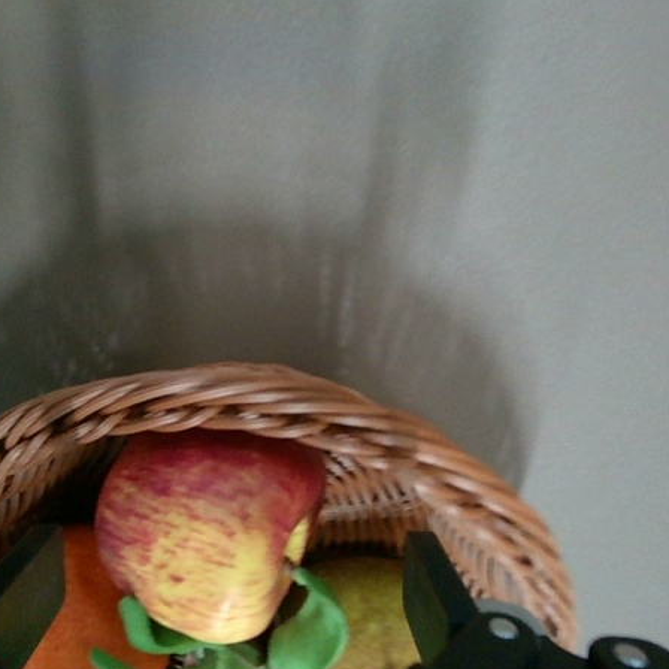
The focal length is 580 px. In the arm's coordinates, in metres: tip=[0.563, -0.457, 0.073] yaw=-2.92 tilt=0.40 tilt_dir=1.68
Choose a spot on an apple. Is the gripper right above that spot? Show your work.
Apple: at (208, 532)
Spot straight below the gripper: (234, 568)
Offset right in the picture ≈ -0.007 m
Offset up in the picture ≈ 0.013 m
Picture right, in the arm's axes = (cos(yaw), sin(yaw)) = (cos(-2.92), sin(-2.92)) = (-0.976, -0.220)
Picture up, in the arm's axes = (-sin(yaw), cos(yaw)) = (0.220, -0.976)
Move = offset right × picture right + offset up × picture up = -0.007 × (-0.976, -0.220) + 0.013 × (0.220, -0.976) = (0.010, -0.011) m
Goal = tip + move = (0.563, -0.457) + (0.010, -0.011) = (0.573, -0.468) m
Distance to move = √(0.010² + (-0.011)²) = 0.015 m
Lined up (within 0.02 m)? 0.015 < 0.02, so yes
